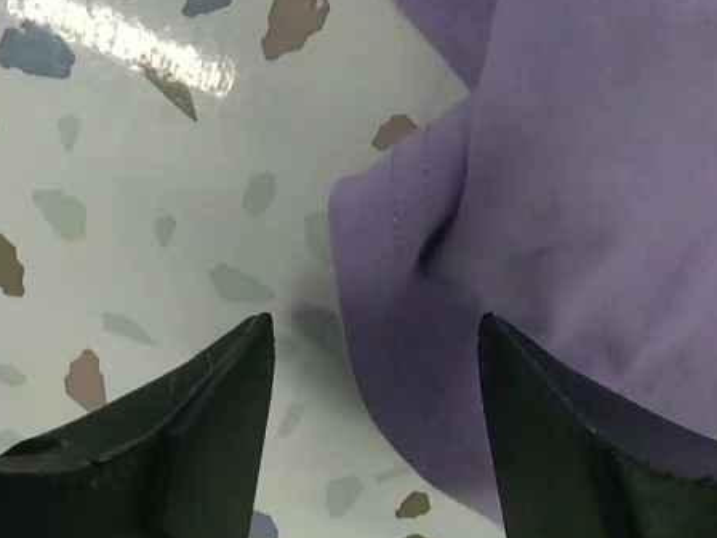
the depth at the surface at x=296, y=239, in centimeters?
~15.5cm
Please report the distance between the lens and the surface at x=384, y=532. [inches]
~7.6in
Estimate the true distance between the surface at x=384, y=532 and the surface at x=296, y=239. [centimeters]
~9.8cm
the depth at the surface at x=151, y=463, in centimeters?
~7.4cm
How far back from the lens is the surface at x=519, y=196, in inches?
~5.2in
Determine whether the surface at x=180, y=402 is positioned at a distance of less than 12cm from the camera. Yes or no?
Yes
